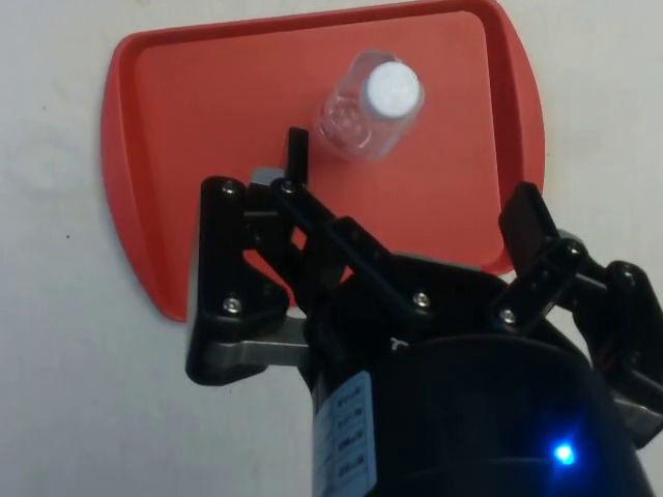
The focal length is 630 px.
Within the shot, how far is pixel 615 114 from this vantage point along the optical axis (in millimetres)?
612

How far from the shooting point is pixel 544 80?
601 millimetres

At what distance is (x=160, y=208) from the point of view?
574 millimetres

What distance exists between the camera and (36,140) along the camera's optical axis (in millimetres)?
559

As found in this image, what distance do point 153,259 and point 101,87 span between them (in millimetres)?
158

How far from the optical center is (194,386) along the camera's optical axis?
601 mm

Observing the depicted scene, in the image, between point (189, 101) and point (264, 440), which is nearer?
point (189, 101)

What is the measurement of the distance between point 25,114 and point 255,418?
1.136 ft

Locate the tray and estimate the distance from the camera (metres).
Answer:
[207, 124], 0.571 metres

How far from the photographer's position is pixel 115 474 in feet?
1.984

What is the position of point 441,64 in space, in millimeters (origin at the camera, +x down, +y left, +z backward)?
(-181, -100, -587)

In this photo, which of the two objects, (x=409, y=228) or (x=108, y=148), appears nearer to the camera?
(x=108, y=148)

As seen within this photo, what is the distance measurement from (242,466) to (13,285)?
0.272 meters

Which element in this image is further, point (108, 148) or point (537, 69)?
point (537, 69)

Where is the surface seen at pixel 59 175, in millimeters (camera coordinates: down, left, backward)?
(-75, 243, -564)

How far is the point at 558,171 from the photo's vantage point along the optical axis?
613 millimetres

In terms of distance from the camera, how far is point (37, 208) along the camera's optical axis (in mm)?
566
